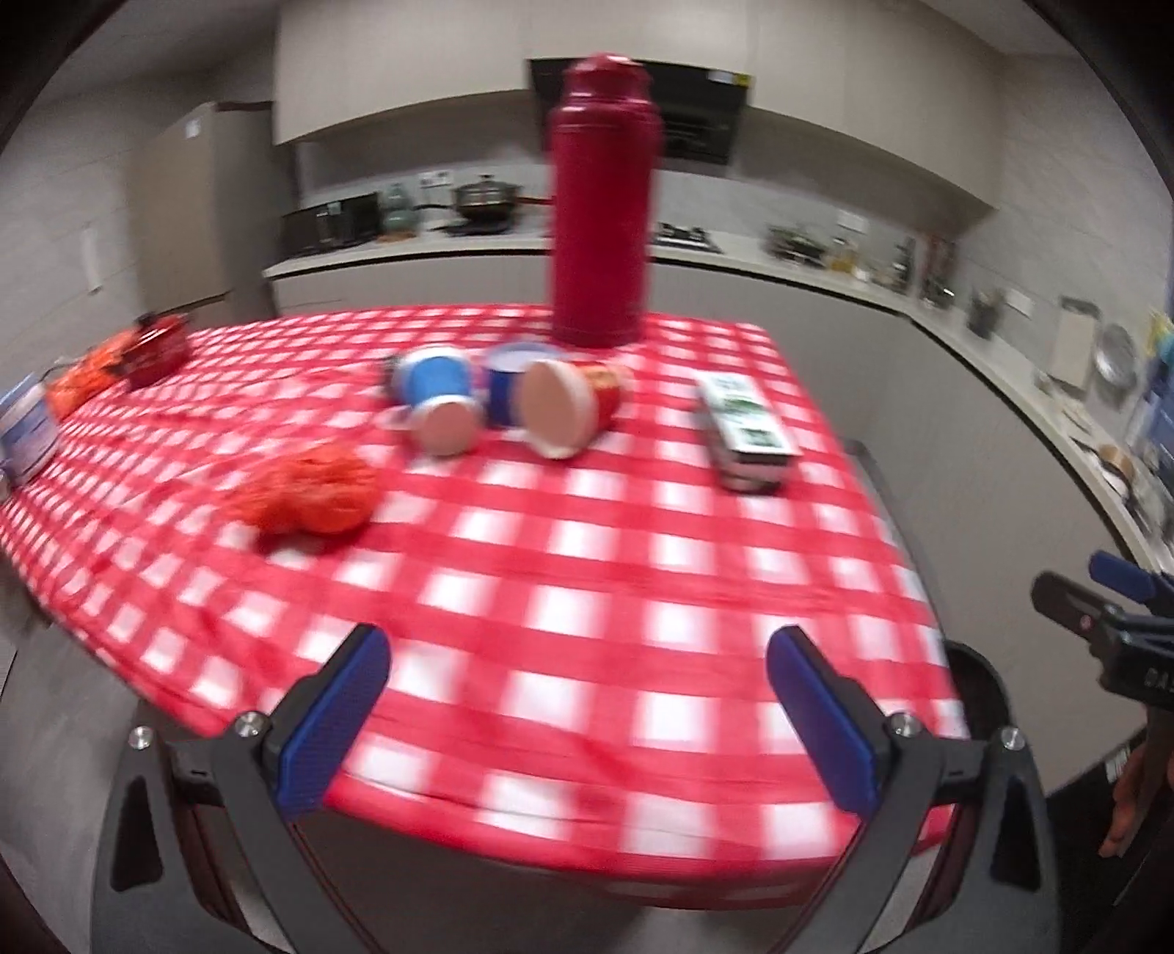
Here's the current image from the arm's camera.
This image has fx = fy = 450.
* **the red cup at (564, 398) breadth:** 8.3cm
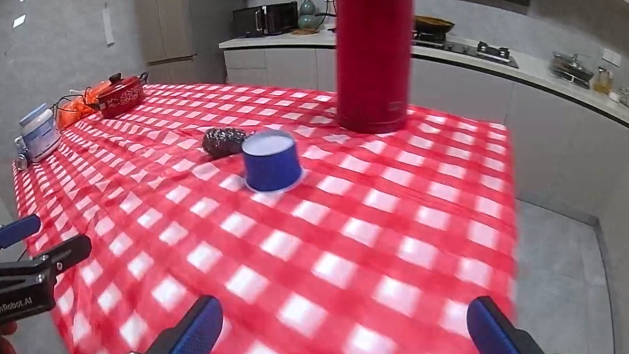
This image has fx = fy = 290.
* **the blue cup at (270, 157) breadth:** 6.7cm
